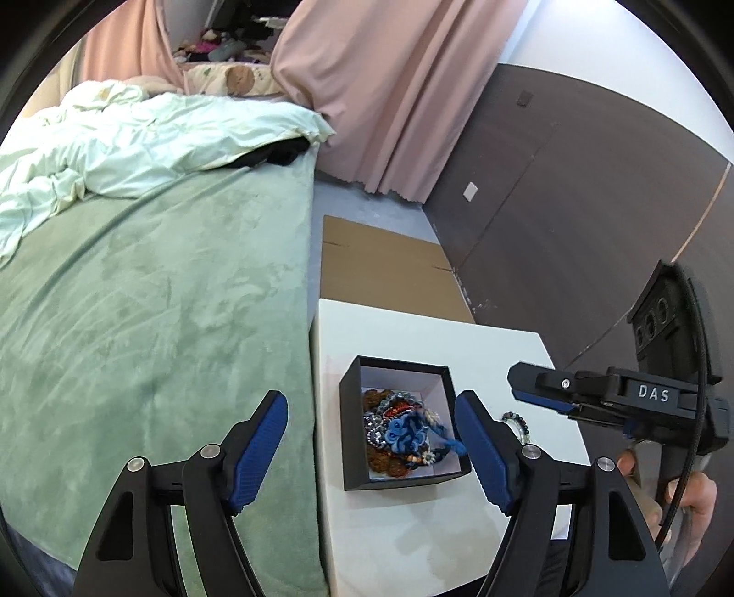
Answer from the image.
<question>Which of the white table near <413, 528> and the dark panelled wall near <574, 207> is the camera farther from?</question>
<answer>dark panelled wall</answer>
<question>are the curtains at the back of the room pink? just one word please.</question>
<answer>yes</answer>
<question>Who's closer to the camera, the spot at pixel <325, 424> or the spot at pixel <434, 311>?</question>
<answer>spot at pixel <325, 424></answer>
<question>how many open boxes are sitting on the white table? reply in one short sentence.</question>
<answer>there is one open box on the table.</answer>
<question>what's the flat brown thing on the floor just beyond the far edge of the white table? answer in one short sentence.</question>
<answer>it looks like a piece of brown cardboard.</answer>
